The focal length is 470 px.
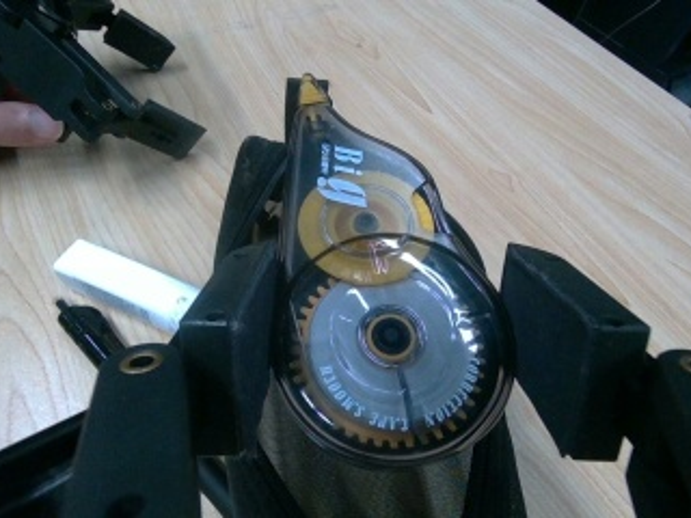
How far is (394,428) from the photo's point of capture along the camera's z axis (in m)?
0.082

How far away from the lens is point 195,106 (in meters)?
0.315

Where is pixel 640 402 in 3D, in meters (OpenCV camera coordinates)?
(0.044, 0.021, 0.069)

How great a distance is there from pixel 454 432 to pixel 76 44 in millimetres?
250

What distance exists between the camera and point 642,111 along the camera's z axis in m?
0.356

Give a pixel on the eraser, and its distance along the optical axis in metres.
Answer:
[124,283], 0.208 metres

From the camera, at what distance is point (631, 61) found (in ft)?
4.426

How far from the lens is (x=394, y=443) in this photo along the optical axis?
0.081m

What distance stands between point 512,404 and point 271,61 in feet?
0.947

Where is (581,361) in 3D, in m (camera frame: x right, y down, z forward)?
(0.036, 0.016, 0.071)

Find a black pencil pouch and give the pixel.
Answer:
(340, 478)

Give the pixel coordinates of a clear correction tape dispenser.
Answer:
(372, 283)

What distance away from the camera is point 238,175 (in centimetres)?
20.0

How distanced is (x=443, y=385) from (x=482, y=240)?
0.642ft

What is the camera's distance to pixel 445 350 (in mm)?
85

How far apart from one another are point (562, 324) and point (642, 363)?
0.040 ft

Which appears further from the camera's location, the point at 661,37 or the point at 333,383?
the point at 661,37

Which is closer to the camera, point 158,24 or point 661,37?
point 158,24

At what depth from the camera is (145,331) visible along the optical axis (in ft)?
0.714

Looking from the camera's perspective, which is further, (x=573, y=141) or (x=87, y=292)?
(x=573, y=141)
